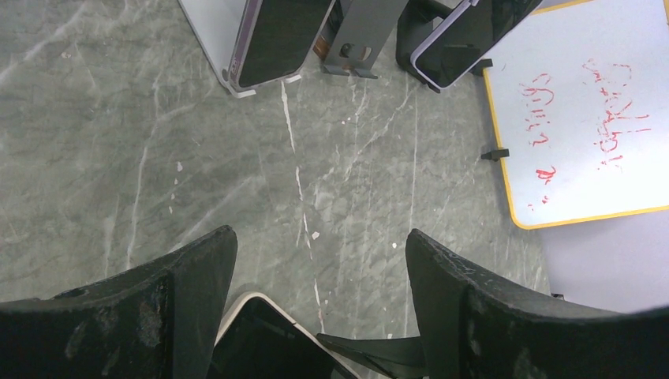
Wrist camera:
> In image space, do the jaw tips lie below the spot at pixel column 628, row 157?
yes
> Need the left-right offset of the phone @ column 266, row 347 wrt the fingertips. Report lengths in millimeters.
43 mm left
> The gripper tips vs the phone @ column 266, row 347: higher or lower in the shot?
higher
